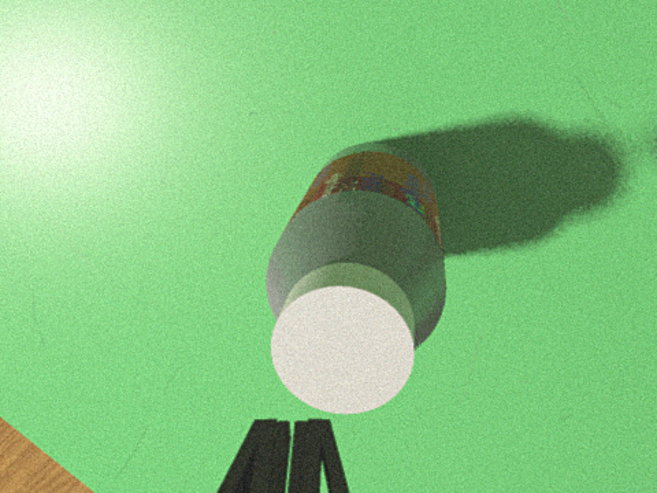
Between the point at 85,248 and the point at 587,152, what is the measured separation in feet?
0.617

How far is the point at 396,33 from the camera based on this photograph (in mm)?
216

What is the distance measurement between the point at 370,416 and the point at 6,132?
0.175 metres

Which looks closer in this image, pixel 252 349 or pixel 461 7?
pixel 461 7

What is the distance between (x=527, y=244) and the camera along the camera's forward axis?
9.26 inches

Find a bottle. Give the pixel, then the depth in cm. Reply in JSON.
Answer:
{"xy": [357, 280], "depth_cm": 13.6}

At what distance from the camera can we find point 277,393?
27.0cm

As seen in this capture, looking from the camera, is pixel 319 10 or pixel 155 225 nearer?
pixel 319 10

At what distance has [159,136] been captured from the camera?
23.9 centimetres

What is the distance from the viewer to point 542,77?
0.706 ft

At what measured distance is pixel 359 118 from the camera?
227 millimetres

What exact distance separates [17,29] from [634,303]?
0.785 ft

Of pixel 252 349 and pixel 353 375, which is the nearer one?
pixel 353 375

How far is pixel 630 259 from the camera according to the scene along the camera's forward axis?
0.762ft

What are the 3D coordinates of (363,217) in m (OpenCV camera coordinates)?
(0.008, -0.007, 0.156)

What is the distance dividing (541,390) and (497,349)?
0.025 m

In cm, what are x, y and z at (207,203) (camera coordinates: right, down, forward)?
(-4.4, -1.6, 24.5)

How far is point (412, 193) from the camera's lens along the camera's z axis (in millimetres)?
183
